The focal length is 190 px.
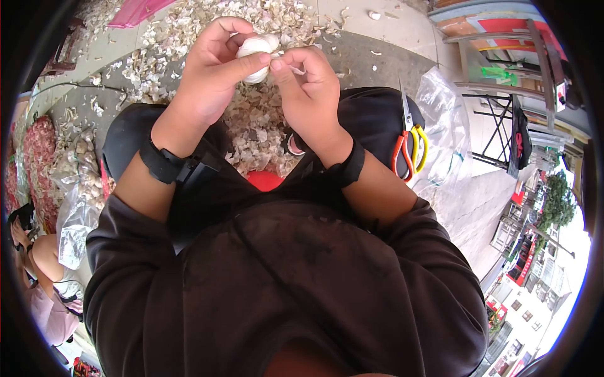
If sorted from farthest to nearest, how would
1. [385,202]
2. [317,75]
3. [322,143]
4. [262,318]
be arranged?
[385,202] → [322,143] → [317,75] → [262,318]

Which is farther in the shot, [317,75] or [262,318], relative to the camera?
[317,75]

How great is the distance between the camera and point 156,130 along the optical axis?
0.521ft

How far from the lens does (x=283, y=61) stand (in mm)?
176

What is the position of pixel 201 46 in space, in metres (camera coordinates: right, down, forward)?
(-0.099, -0.139, 0.133)

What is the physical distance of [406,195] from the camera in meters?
0.273

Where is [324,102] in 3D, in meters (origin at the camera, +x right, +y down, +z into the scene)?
(0.025, -0.093, 0.198)

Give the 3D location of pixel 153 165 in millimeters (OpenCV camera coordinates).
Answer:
(-161, -24, 164)

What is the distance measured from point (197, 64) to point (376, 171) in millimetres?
259

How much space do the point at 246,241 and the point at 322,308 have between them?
0.109 m

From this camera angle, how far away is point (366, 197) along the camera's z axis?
0.865ft

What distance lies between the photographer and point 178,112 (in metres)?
0.154

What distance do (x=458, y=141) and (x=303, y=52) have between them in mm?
412

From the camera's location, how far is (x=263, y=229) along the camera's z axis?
21.9cm

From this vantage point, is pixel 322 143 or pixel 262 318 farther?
pixel 322 143

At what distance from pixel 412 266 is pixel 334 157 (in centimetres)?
16.5

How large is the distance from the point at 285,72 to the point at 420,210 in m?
0.277

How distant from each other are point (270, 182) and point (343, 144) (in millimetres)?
477

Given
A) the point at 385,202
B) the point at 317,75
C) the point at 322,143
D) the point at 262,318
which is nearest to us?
the point at 262,318

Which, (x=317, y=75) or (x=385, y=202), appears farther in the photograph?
(x=385, y=202)

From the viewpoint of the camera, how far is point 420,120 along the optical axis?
0.292 metres

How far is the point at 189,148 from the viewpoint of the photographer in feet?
0.627

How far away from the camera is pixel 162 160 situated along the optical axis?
0.169 m
